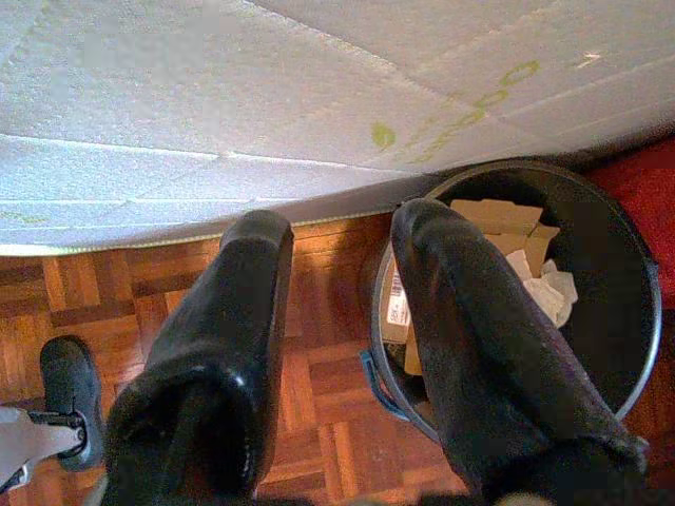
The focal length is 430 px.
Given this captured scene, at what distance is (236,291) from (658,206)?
47.8 centimetres

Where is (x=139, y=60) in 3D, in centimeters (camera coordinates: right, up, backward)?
(-6.2, 6.0, -13.3)

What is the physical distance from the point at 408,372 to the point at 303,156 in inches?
12.03

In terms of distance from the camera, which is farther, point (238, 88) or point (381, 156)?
point (381, 156)

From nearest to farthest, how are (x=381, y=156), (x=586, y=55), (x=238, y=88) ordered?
1. (x=238, y=88)
2. (x=586, y=55)
3. (x=381, y=156)

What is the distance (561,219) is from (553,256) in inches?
2.15

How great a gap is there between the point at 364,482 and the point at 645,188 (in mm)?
591

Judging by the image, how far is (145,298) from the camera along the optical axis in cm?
65.5

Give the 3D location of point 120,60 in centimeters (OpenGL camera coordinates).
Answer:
(-6.7, 6.0, -13.1)

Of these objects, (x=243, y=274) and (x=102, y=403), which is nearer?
(x=243, y=274)

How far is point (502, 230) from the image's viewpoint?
515 mm

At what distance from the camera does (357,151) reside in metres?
0.296

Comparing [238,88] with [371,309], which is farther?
[371,309]

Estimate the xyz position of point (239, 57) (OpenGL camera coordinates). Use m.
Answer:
(-0.032, 0.066, -0.143)

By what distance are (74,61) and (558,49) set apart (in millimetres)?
192

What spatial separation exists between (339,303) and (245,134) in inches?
19.69

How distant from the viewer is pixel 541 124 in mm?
311

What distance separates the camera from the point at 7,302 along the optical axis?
25.30 inches

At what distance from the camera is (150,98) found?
0.158 m

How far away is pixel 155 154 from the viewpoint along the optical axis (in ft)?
0.735

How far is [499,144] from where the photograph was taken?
0.345 m

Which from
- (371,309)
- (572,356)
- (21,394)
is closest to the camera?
(572,356)

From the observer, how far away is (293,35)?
13.5cm
